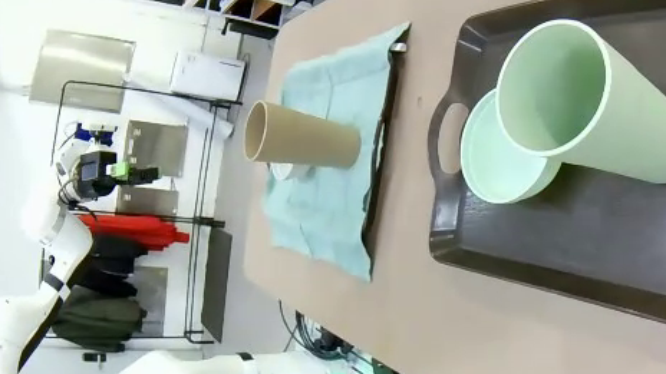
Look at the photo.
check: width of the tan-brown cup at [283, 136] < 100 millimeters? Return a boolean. True
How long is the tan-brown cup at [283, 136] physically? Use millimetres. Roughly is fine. 167 millimeters
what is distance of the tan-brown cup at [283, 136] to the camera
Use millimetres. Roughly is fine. 660 millimeters
